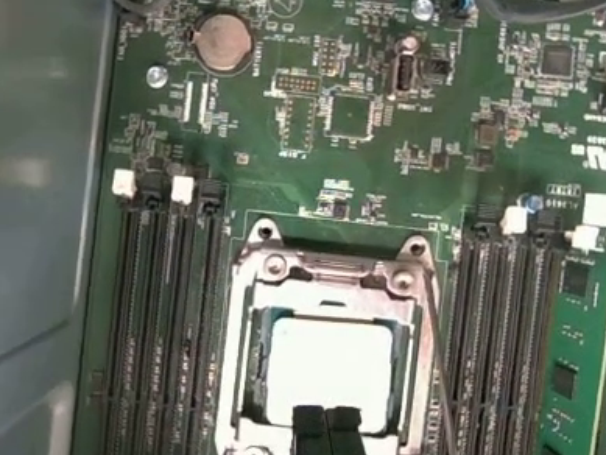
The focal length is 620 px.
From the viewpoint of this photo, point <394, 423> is 22.8 cm away.
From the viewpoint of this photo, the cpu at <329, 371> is 22.2 cm away.
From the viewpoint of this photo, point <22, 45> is 15.8 cm away.
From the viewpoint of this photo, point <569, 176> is 22.8 cm away.
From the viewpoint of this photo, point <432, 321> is 21.9 cm away.
